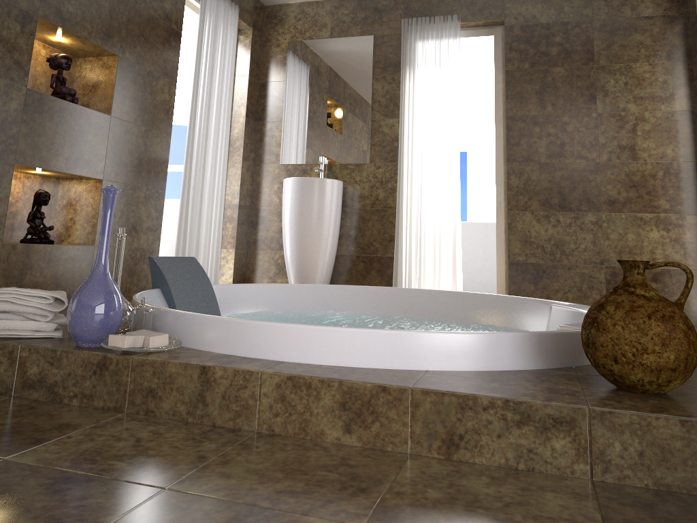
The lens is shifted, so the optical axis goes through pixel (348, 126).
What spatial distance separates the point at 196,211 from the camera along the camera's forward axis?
4.01 meters

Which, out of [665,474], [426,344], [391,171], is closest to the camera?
[665,474]

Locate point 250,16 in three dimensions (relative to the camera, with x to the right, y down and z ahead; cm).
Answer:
(-83, -93, 499)

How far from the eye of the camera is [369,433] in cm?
119

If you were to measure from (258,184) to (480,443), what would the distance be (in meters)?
3.91

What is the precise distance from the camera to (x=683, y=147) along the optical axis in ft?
13.2

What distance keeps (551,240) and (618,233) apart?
1.44 feet

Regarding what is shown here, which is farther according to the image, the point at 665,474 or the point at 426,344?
the point at 426,344

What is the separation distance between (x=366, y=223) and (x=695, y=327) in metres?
2.29

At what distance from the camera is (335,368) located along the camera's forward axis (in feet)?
4.40

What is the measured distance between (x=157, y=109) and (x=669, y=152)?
3.44 metres

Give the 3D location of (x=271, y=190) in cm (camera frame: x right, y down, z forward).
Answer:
(-63, 53, 486)

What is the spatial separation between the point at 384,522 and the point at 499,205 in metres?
3.70

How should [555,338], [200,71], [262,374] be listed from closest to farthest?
[262,374] → [555,338] → [200,71]

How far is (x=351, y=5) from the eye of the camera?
501cm

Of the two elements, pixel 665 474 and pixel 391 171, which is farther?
pixel 391 171

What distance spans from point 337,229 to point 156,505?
3528 millimetres

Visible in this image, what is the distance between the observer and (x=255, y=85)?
504 centimetres

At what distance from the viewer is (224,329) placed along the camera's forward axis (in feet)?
4.87

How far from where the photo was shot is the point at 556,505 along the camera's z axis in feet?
3.11

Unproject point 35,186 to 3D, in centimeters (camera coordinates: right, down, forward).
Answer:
(-167, 32, 314)

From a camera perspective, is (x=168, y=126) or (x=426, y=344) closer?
(x=426, y=344)

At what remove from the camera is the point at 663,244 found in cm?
394
